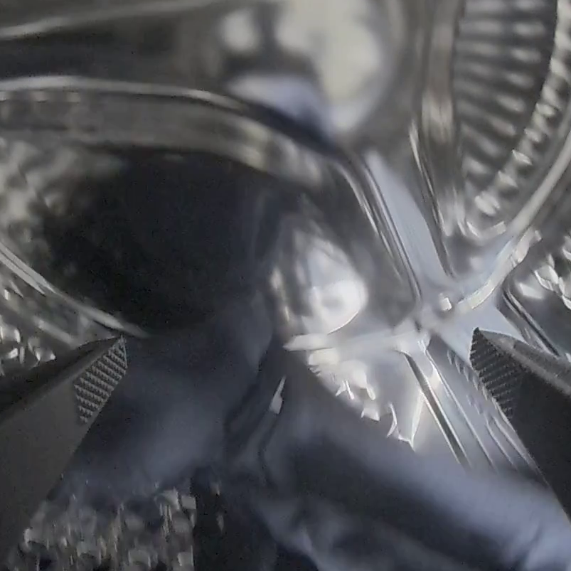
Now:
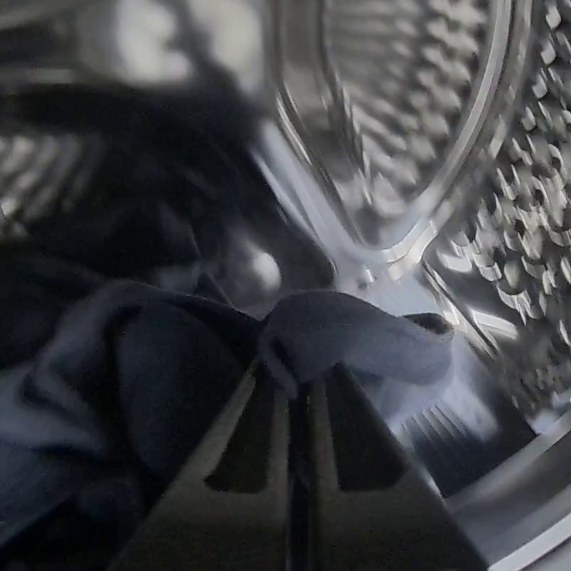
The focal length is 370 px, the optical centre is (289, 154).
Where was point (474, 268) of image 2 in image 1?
[559, 299]
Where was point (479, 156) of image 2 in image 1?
[567, 187]
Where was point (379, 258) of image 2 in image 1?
[464, 286]
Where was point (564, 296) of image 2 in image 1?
out of view
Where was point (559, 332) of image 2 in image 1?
out of view
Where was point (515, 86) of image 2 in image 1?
out of view
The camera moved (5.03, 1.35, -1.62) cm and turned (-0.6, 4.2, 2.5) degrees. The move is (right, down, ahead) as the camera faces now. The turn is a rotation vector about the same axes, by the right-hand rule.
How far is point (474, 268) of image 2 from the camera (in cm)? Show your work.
In image 1: (559, 299)
Lens distortion: too large to triangulate
Estimated depth ≈ 27.2 cm
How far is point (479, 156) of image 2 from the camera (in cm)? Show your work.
In image 1: (567, 187)
Lens distortion: too large to triangulate
Estimated depth ≈ 28.9 cm
